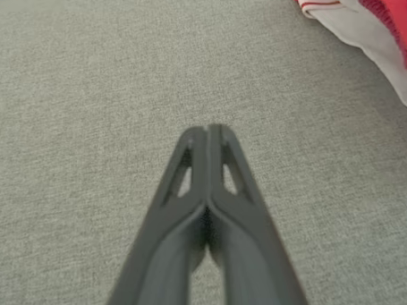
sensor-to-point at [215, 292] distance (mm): 177
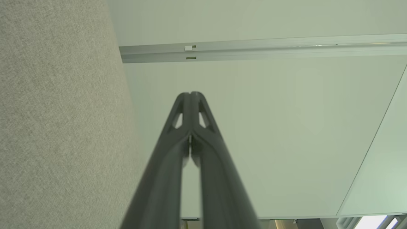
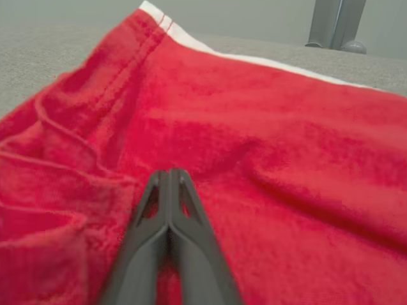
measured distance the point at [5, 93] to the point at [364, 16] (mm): 519
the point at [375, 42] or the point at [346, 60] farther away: point at [375, 42]
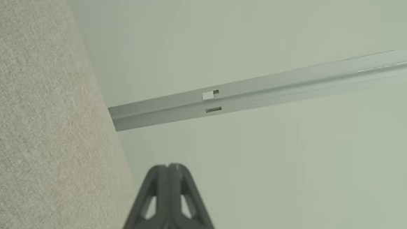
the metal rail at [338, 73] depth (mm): 768
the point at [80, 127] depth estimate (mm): 328
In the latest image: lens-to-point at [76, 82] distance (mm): 346
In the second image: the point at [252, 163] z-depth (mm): 1027
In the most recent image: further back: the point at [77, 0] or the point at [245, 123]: point at [245, 123]
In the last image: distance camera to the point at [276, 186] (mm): 871
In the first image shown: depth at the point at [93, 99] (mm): 264
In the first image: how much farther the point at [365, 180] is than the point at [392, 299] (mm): 34
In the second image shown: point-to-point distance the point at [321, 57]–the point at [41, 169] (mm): 815
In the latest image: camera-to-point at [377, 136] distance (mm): 832
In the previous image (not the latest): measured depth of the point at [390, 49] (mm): 526
